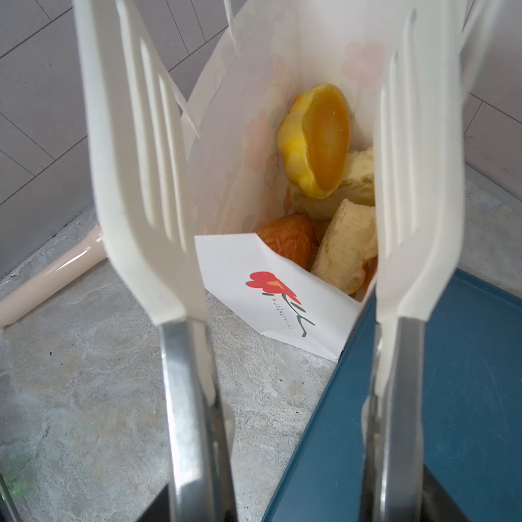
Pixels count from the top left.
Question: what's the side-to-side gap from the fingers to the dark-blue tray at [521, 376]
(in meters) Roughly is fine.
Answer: Right 0.26 m

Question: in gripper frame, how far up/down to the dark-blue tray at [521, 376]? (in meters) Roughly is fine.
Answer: Down 0.15 m

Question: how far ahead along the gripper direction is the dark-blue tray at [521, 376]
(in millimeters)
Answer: About 189 mm

